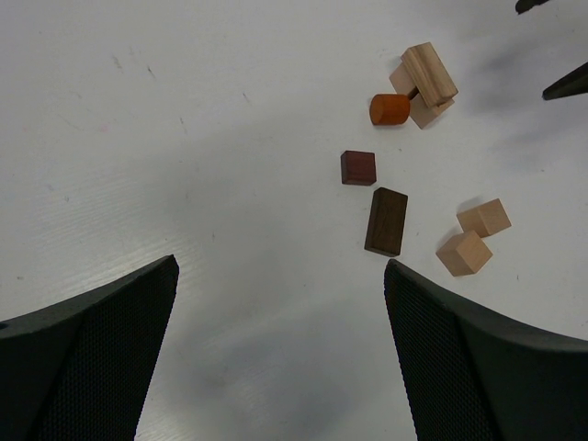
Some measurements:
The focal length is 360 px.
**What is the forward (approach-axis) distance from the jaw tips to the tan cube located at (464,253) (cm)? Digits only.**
10.7

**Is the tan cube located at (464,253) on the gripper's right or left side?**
right

